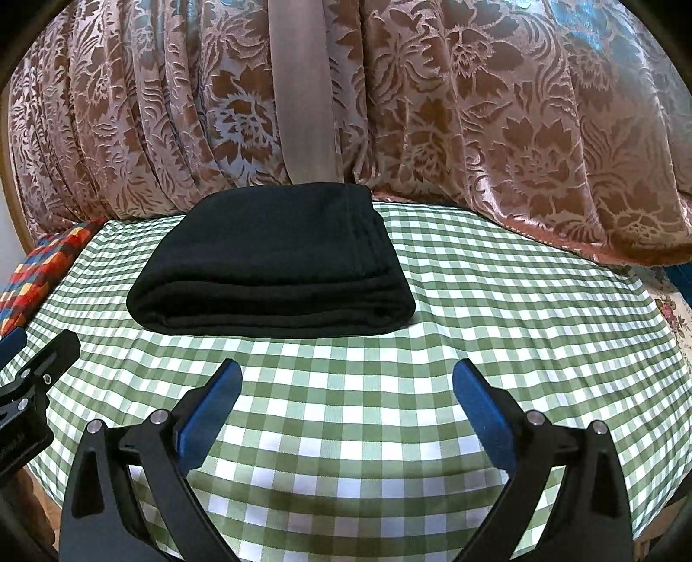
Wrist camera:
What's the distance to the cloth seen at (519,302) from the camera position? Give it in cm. It's roughly 27.4 cm from the lens.
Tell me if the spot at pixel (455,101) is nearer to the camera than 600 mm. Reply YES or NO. YES
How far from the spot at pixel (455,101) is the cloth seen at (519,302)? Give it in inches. It's about 11.5 in.
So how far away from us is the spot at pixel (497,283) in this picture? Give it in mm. I'd say 301 mm.
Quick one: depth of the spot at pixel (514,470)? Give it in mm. Depth: 51 mm.
